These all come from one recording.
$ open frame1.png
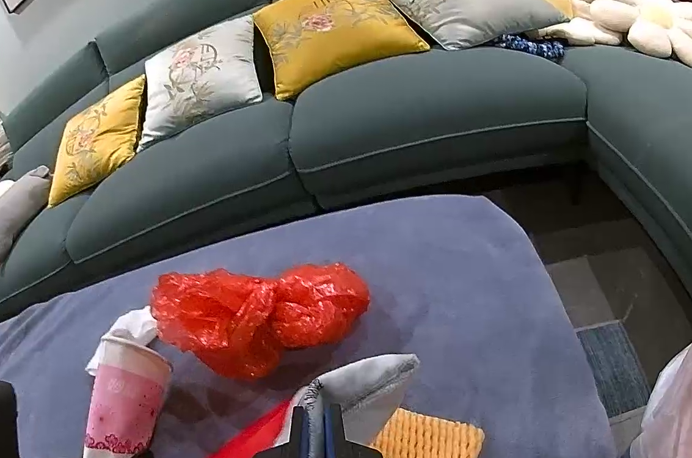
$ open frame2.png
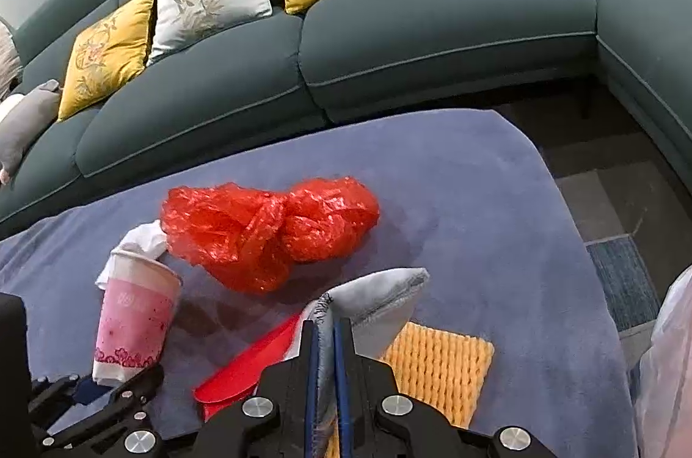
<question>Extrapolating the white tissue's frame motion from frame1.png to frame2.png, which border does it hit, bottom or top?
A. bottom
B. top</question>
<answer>B</answer>
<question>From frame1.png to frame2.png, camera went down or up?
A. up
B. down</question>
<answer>B</answer>
